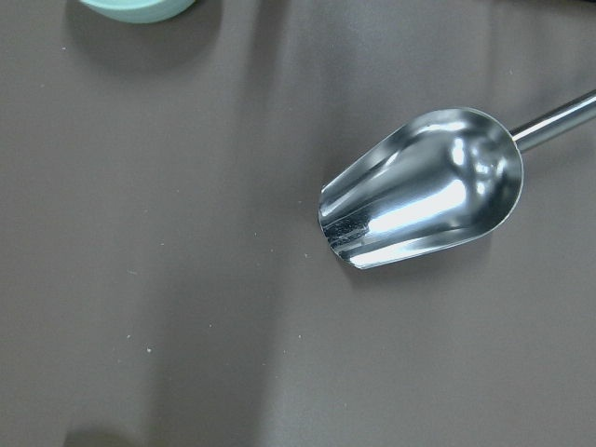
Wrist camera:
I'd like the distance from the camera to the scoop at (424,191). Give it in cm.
32.6 centimetres.

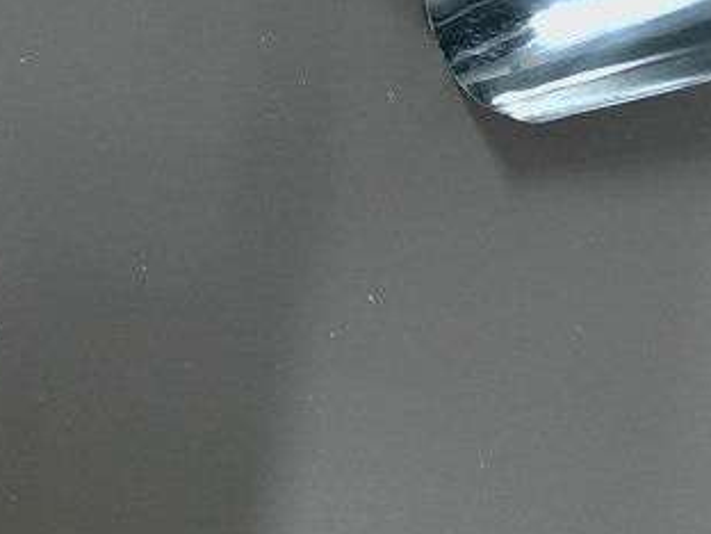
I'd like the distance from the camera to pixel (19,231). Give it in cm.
33.5 centimetres.

